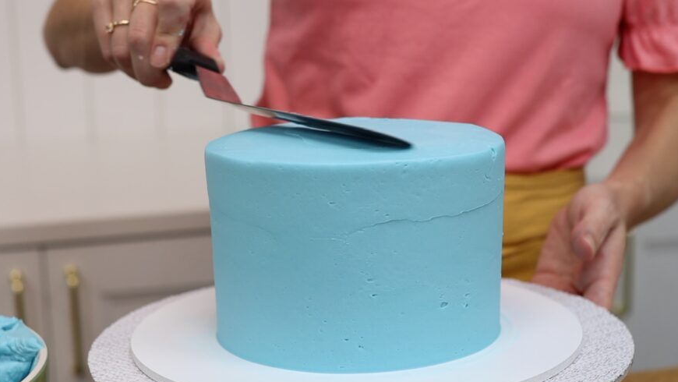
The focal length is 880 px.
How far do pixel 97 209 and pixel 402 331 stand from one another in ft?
2.31

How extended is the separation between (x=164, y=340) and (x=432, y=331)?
0.57ft

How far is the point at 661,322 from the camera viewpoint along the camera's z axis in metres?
1.43

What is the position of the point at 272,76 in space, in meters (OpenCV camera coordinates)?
(-0.07, -0.11, 0.88)

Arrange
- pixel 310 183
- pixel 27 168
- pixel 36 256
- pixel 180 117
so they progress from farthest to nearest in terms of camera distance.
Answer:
pixel 180 117
pixel 27 168
pixel 36 256
pixel 310 183

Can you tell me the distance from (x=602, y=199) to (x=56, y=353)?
0.75 metres

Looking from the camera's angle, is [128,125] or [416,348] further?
[128,125]

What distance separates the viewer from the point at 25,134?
1.48 m

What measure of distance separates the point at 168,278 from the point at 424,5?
0.55 m

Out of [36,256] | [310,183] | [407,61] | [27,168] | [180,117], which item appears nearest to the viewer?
[310,183]

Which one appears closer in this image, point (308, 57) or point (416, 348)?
point (416, 348)

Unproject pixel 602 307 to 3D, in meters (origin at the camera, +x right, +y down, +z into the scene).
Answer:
(0.19, 0.08, 0.64)

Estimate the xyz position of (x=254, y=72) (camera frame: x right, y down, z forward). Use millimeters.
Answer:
(-147, -205, 1533)

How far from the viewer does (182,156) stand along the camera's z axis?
141cm

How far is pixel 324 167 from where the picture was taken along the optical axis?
49 cm

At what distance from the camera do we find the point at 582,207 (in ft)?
2.52

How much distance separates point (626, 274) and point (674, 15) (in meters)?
0.70

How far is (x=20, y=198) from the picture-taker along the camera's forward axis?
1.16m

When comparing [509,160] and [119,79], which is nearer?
[509,160]

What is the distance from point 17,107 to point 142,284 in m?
0.48

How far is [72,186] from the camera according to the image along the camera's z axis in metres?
1.23

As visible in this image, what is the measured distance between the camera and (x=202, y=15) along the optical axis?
0.69 meters

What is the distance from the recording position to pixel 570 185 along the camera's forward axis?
2.92 feet
